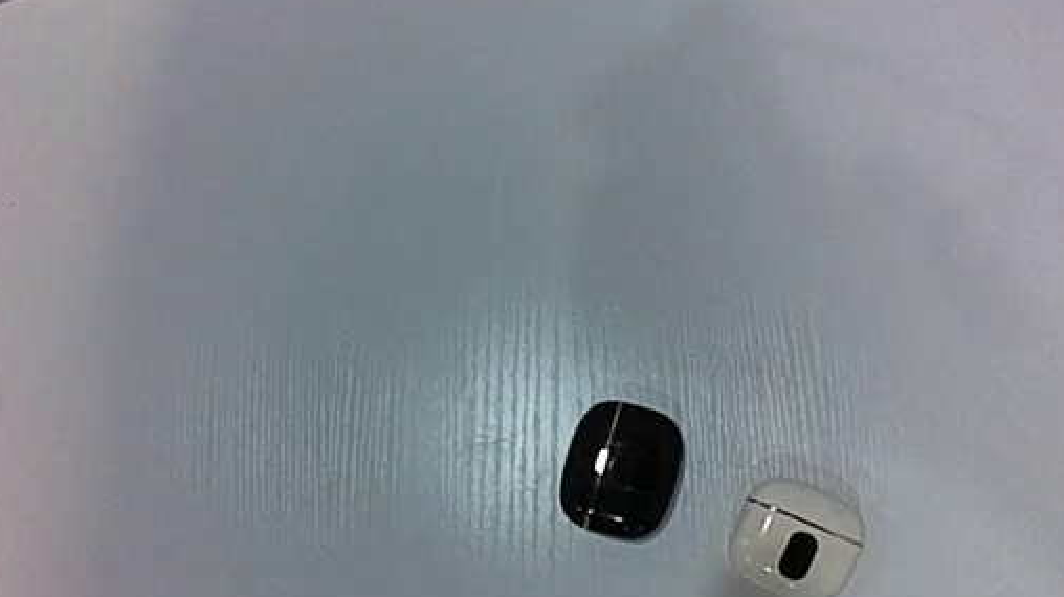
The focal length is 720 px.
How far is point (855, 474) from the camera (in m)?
0.285
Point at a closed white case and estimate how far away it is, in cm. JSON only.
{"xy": [796, 535], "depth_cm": 25.9}
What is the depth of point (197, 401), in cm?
32.1
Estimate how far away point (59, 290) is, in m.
0.347
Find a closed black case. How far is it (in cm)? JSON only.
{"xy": [625, 466], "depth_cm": 27.3}
